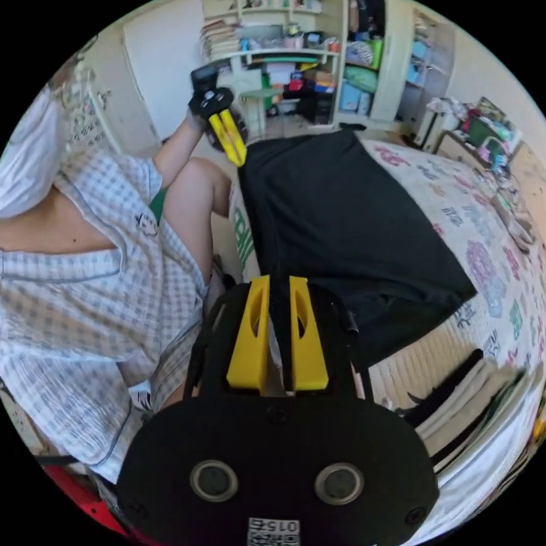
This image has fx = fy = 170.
How far into the scene is the point at (x=340, y=160), counting from the camera? Report lengths in cm. Round it. Tell me briefly.
From where the picture was taken, the point at (x=340, y=160) is about 40 centimetres away.

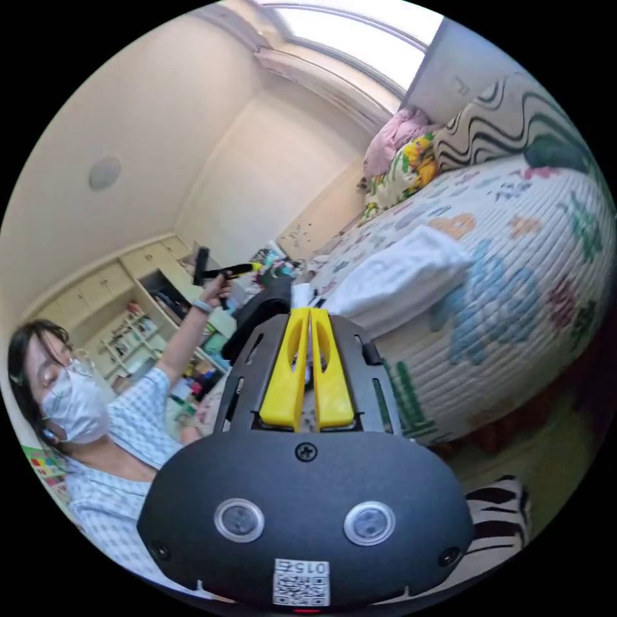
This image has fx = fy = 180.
How far into the scene is the point at (x=173, y=240), counting from the camera? Report lengths in cm. Round it. Tell me briefly.
From where the picture was taken, the point at (x=173, y=240) is about 310 centimetres away.

